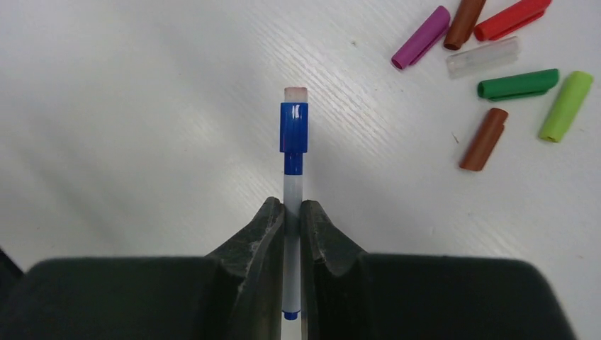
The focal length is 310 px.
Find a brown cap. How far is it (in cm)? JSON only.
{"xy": [491, 129], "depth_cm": 18.5}
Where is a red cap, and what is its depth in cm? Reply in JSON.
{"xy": [509, 18], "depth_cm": 17.9}
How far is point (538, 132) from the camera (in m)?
0.189
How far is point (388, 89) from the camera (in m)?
0.198
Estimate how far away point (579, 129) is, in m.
0.187
